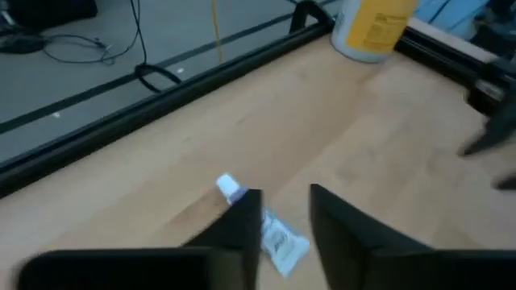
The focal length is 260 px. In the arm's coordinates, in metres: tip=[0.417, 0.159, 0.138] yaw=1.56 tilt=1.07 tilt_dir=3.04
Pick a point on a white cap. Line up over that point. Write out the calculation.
White cap: at (228, 185)
Going straight down, the gripper lands at: (244, 282)
Gap right in the image ~ -0.021 m
Gap up in the image ~ 0.078 m
Image right, in the arm's axes = (cos(yaw), sin(yaw)) = (cos(1.56), sin(1.56)) = (0.011, 1.000)
Image up, in the arm's axes = (-sin(yaw), cos(yaw)) = (-1.000, 0.011)
Move = gap right * image right + gap up * image up = -0.021 * (0.011, 1.000) + 0.078 * (-1.000, 0.011) = (-0.078, -0.020) m
Goal = tip + move = (0.417, 0.159) + (-0.078, -0.020) = (0.339, 0.139) m
Distance to move = sqrt((-0.078)**2 + (-0.020)**2) = 0.081 m
Lined up to begin with (within 0.02 m)? 0.081 >= 0.02, so no
